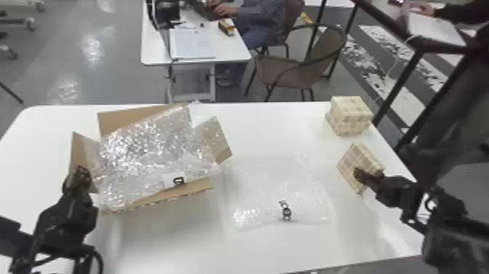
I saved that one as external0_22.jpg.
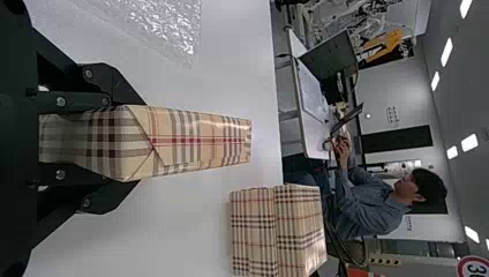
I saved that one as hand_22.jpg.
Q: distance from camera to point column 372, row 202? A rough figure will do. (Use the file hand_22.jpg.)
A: about 1.6 m
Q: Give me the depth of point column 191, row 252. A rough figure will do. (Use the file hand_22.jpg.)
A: about 0.3 m
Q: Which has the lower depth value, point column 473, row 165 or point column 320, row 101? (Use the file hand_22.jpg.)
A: point column 320, row 101
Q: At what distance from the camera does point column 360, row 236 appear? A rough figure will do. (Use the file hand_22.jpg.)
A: about 1.7 m
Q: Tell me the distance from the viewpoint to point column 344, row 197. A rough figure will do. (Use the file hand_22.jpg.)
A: about 1.5 m
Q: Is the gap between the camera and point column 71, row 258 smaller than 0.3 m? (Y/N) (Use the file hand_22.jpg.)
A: Y
